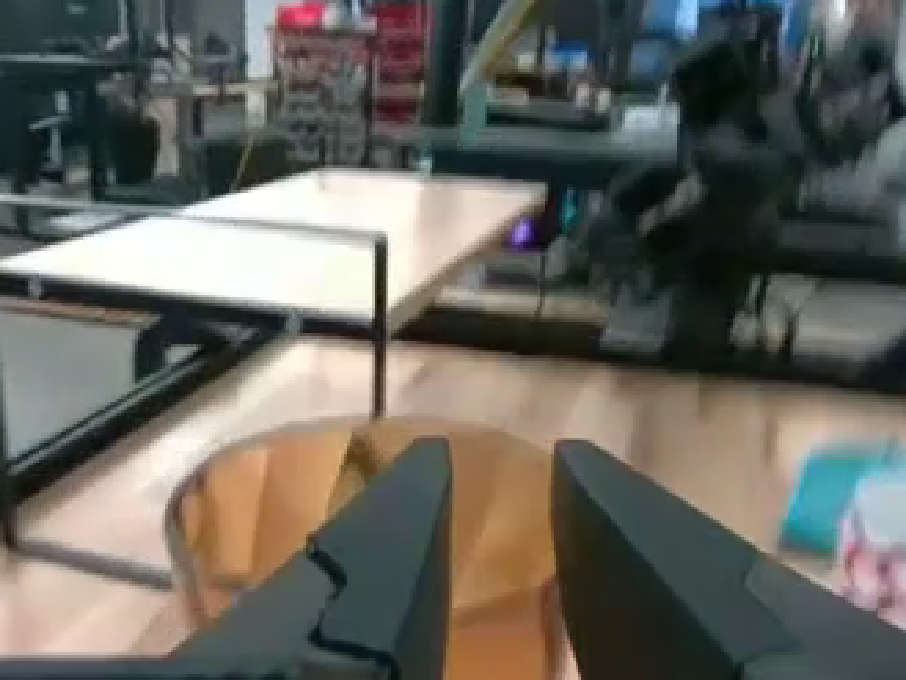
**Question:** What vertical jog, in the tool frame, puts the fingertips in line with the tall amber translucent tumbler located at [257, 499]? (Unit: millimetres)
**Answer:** The gripper should go 62 mm down.

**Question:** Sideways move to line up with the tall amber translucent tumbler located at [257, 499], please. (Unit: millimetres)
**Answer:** Something like 51 mm to the left.

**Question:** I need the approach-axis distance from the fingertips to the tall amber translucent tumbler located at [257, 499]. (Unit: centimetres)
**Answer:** Close to 9.6 cm.

